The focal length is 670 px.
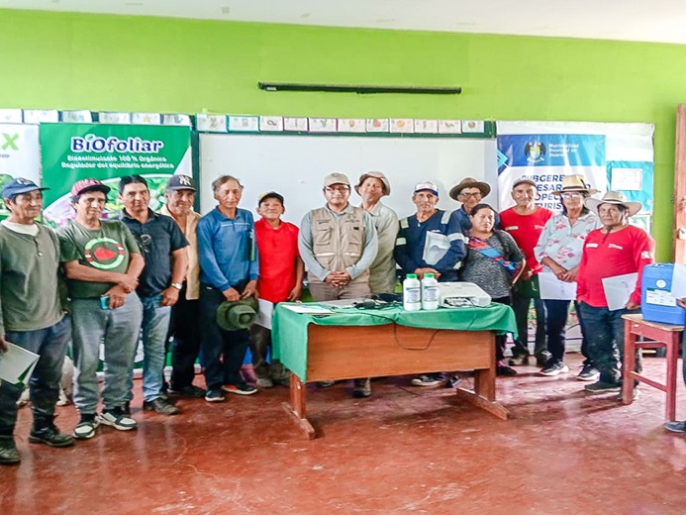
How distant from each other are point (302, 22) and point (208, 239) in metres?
2.16

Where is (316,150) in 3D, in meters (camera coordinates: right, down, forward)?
(-0.22, -0.90, 5.58)

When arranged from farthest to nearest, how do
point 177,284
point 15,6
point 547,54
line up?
point 547,54, point 15,6, point 177,284

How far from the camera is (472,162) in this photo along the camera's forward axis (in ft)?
19.3

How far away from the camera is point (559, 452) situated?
3.61 metres

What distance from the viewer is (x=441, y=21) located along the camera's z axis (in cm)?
557

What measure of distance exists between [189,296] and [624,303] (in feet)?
9.64

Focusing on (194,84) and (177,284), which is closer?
(177,284)

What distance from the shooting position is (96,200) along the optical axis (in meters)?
3.67

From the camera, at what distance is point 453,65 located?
5942mm

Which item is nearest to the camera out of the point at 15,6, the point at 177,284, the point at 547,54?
the point at 177,284

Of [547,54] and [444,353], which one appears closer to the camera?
[444,353]

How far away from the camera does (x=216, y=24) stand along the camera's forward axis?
5.40 meters

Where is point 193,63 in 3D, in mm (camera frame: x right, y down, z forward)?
(-1207, -1562, 5376)

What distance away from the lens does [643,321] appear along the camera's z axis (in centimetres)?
416

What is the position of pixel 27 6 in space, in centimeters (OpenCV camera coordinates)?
(-237, -189, 498)

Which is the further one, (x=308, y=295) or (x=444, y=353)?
(x=308, y=295)

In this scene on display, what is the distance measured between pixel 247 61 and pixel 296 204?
123 centimetres

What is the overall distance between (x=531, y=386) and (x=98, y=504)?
315 centimetres

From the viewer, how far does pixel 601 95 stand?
6272mm

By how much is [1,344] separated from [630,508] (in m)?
3.03

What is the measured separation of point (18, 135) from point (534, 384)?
427 cm

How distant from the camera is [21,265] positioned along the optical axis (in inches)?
131
